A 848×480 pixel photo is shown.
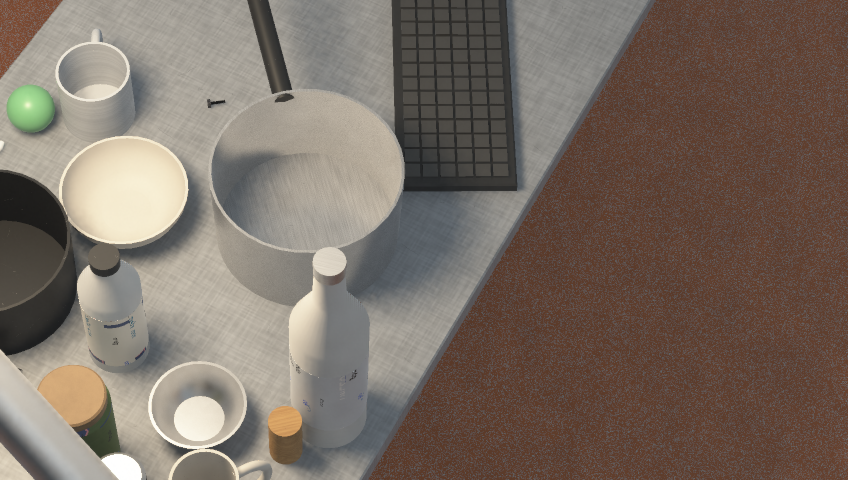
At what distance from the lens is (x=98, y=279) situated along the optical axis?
2.045 m

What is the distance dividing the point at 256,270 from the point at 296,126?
0.182 meters

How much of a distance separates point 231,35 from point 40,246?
1.117 feet

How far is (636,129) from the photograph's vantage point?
10.774ft

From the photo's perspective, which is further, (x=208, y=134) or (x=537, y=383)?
(x=537, y=383)

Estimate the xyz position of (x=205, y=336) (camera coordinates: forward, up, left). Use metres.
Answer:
(2.196, -0.099, 0.225)

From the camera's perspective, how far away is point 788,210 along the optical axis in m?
3.217

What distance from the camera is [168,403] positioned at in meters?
2.142

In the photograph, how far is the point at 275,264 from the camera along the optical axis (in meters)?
2.149

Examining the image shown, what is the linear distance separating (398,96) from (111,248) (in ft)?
1.451

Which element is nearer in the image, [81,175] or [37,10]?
[81,175]

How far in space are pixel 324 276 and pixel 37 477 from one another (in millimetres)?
319

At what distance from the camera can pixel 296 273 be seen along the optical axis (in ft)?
7.074

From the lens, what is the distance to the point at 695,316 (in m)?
3.115

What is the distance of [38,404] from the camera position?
68.20 inches

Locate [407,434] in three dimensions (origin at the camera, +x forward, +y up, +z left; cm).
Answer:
(299.6, -27.3, 2.3)

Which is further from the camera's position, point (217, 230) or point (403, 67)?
point (403, 67)
